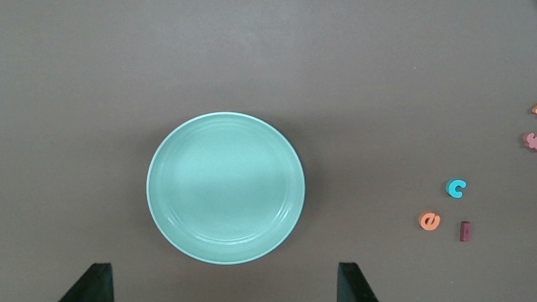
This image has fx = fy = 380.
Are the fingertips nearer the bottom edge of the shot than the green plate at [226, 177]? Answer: yes
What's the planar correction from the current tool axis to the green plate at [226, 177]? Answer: 2.2 cm to the left, 3.3 cm down
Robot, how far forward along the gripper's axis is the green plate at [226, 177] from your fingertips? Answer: 33.3 cm
